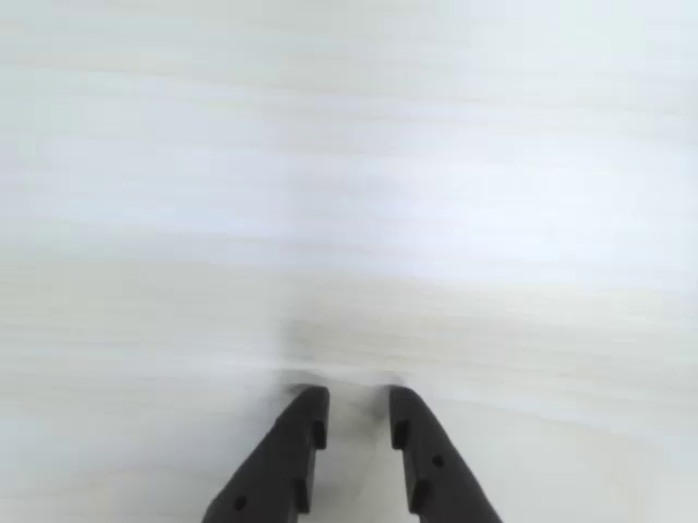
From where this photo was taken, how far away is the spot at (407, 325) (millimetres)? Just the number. 129
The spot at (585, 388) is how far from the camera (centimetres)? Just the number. 13
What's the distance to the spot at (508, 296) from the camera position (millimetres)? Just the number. 128
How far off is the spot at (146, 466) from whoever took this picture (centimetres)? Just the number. 13
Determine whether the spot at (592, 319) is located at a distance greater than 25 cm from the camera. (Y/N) N
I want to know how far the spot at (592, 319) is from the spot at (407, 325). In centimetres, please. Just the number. 6
